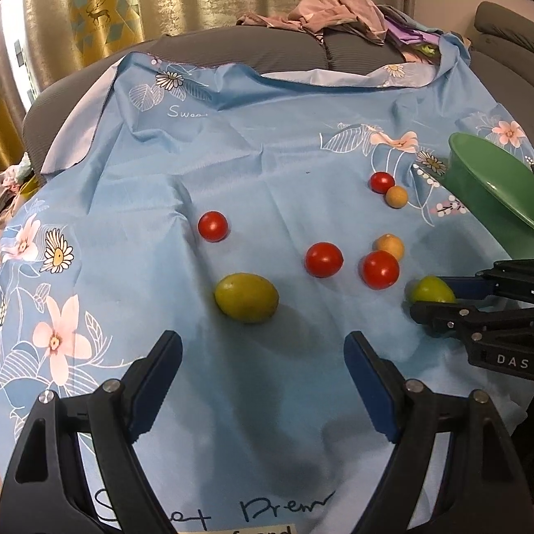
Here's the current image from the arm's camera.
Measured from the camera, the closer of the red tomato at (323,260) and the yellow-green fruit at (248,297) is the yellow-green fruit.
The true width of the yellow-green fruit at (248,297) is 1.7 in.
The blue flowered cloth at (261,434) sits 5.1 in from the camera.
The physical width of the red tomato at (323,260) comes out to 1.2 in.
